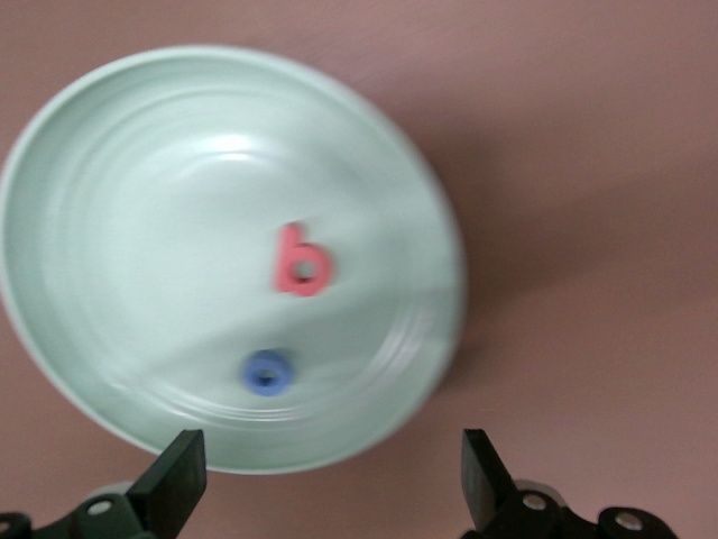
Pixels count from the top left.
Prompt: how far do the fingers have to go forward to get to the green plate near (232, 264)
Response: 4.6 cm

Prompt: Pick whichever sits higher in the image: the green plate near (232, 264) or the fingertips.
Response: the green plate near (232, 264)

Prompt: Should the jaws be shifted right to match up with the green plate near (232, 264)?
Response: no

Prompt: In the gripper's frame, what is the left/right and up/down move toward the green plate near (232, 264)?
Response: 5.1 cm to the left; 6.3 cm up

